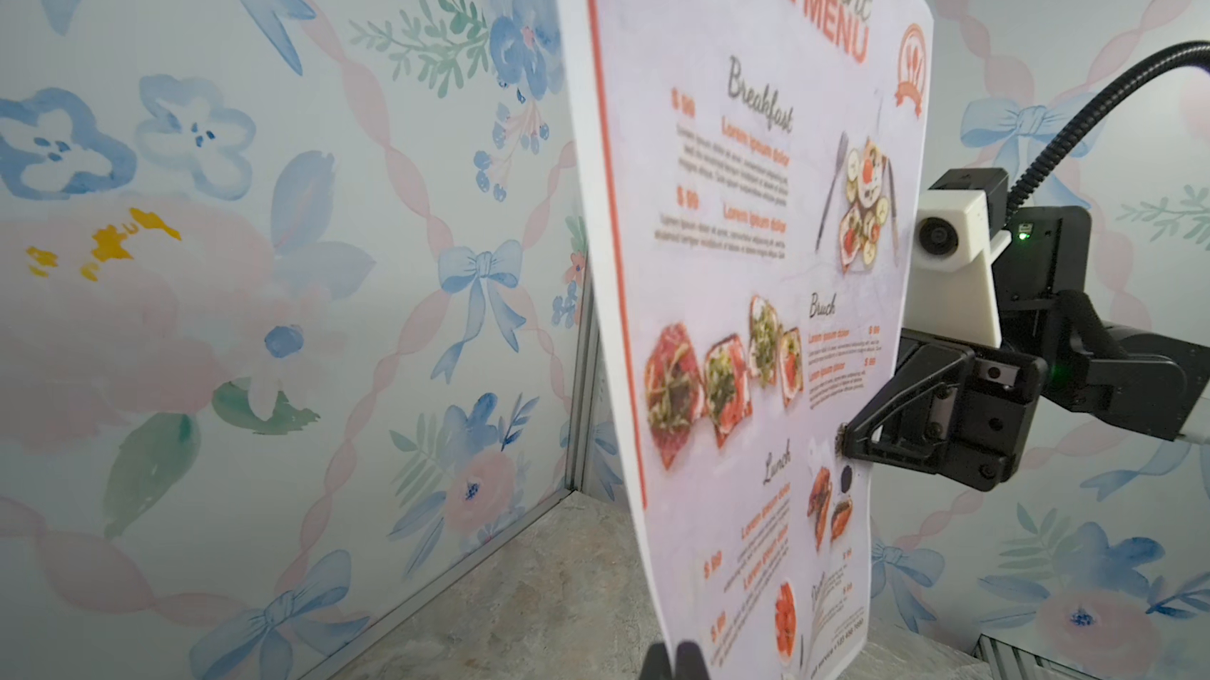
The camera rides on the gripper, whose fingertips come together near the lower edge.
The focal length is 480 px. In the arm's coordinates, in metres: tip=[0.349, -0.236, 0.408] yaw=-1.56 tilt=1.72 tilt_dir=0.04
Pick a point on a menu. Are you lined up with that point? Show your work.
Menu: at (749, 98)
Going straight down, the gripper lands: below the picture
Error right in the picture ≈ 0.003 m
Error up in the picture ≈ 0.051 m
Picture right, in the arm's axes = (cos(yaw), sin(yaw)) = (cos(-1.56), sin(-1.56)) = (0.011, -1.000)
Picture up, in the arm's axes = (-sin(yaw), cos(yaw)) = (1.000, 0.011)
Move = error right × picture right + error up × picture up = 0.003 × (0.011, -1.000) + 0.051 × (1.000, 0.011) = (0.051, -0.002) m
New position = tip + move = (0.349, -0.236) + (0.051, -0.002) = (0.400, -0.238) m
Distance to move = √(0.051² + (-0.002)²) = 0.051 m
Lined up (within 0.02 m)? 0.051 ≥ 0.02, so no
